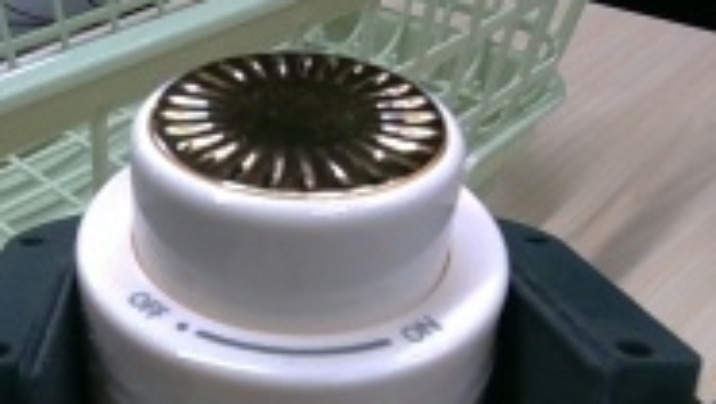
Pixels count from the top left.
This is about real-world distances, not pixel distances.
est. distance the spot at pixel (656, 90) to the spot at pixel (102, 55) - 16.3 inches
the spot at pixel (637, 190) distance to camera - 16.4 inches
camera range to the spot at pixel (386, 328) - 2.7 inches
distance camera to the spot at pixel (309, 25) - 7.8 inches
